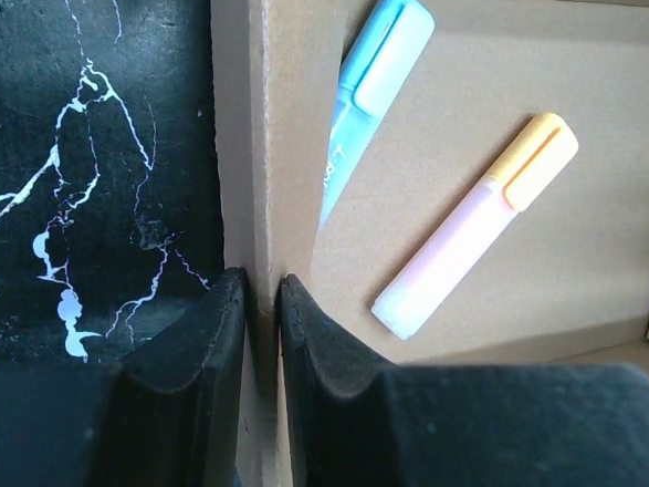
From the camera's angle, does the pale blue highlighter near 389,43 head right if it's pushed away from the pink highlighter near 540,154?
no
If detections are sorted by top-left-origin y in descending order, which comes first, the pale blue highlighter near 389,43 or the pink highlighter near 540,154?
the pink highlighter
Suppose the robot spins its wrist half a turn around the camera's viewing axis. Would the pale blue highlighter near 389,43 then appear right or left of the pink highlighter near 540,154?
right
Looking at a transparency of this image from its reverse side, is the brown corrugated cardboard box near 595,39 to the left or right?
left
